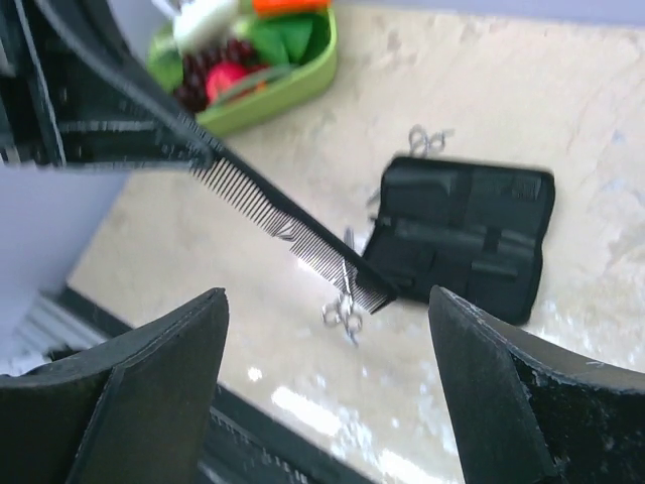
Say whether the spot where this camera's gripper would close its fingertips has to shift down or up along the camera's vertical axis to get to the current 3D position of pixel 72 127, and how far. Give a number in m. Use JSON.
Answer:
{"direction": "up", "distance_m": 0.082}

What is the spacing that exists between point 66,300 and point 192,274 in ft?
0.903

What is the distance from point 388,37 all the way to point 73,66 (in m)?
0.606

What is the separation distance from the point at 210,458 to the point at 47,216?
0.506 m

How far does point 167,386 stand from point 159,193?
715mm

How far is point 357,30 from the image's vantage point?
2.354 ft

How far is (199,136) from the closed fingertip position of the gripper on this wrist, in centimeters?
12.8

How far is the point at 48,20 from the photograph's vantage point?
189 mm

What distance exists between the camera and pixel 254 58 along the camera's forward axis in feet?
2.150

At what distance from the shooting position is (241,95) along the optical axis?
2.071ft

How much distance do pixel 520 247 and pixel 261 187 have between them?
0.394 m

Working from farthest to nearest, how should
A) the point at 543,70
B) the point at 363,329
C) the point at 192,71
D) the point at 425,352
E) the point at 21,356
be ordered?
1. the point at 21,356
2. the point at 192,71
3. the point at 543,70
4. the point at 363,329
5. the point at 425,352

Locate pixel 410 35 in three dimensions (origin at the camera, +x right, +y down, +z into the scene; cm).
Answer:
(13.8, -36.5, 67.6)

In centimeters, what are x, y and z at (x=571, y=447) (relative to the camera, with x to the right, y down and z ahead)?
(3.8, 3.1, 6.2)

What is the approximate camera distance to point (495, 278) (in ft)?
1.595

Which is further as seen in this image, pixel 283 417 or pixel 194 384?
pixel 283 417

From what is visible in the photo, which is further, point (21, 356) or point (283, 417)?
point (21, 356)

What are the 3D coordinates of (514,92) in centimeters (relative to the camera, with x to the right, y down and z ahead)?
(27.2, -23.0, 58.0)

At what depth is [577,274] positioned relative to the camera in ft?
1.558

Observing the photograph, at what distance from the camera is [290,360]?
1.811ft

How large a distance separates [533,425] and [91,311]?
779 millimetres

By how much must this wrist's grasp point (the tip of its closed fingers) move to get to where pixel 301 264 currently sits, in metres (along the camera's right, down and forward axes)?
(-0.042, 0.007, 0.447)

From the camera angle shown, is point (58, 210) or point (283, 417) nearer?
point (283, 417)

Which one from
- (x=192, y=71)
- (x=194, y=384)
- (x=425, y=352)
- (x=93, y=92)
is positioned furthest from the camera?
(x=192, y=71)

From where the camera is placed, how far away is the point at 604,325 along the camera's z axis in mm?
450

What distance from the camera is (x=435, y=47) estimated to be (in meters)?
0.650

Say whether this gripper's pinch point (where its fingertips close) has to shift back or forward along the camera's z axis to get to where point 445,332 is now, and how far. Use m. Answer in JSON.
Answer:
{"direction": "back", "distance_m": 0.025}
